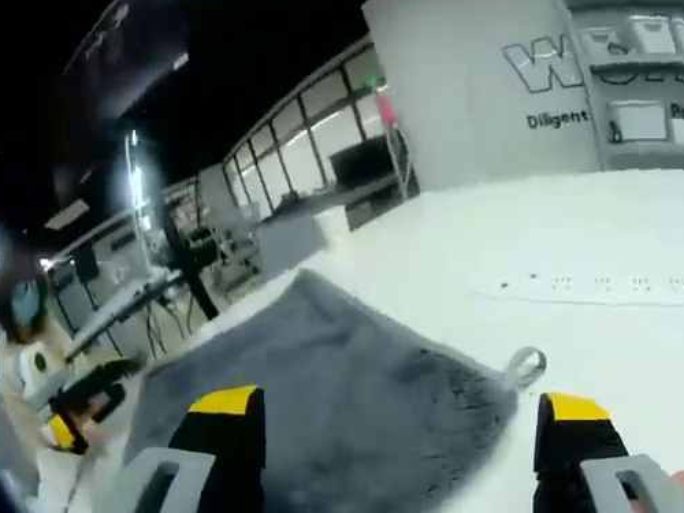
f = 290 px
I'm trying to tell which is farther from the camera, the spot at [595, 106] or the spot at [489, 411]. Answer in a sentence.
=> When the spot at [595, 106] and the spot at [489, 411] are compared by camera distance, the farther is the spot at [595, 106].
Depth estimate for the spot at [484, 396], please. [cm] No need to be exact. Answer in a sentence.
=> The camera is separated from the spot at [484, 396] by 15 cm.
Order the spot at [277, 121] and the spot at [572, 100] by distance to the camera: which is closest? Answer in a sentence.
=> Of the spot at [572, 100] and the spot at [277, 121], the one nearer the lens is the spot at [572, 100].
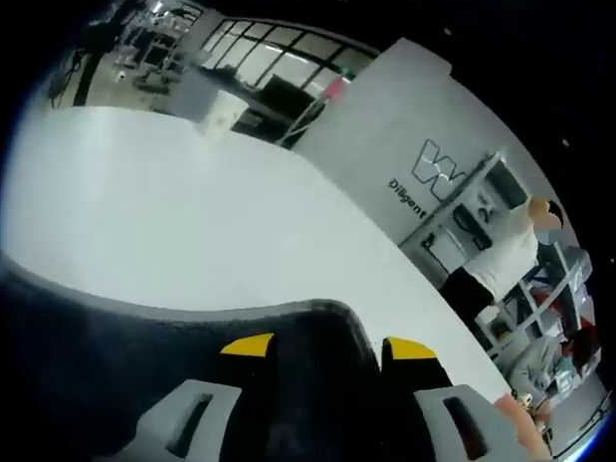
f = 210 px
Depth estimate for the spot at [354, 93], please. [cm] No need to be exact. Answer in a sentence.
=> The camera is separated from the spot at [354, 93] by 204 cm.
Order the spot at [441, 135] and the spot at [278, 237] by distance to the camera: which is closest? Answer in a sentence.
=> Of the spot at [278, 237] and the spot at [441, 135], the one nearer the lens is the spot at [278, 237].
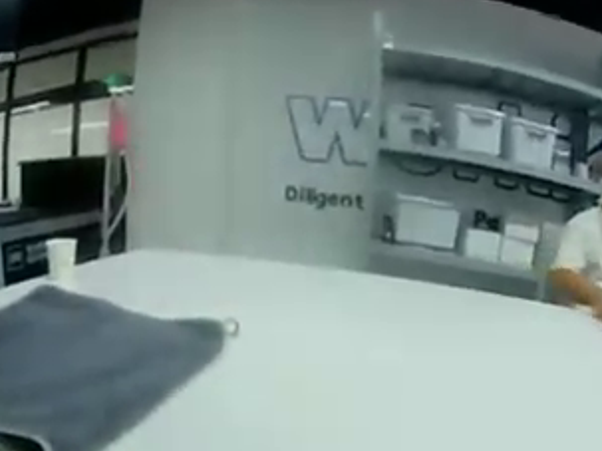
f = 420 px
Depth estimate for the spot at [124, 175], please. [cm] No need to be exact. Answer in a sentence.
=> The camera is separated from the spot at [124, 175] by 280 cm.
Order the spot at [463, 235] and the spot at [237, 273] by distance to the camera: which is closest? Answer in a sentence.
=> Of the spot at [237, 273] and the spot at [463, 235], the one nearer the lens is the spot at [237, 273].
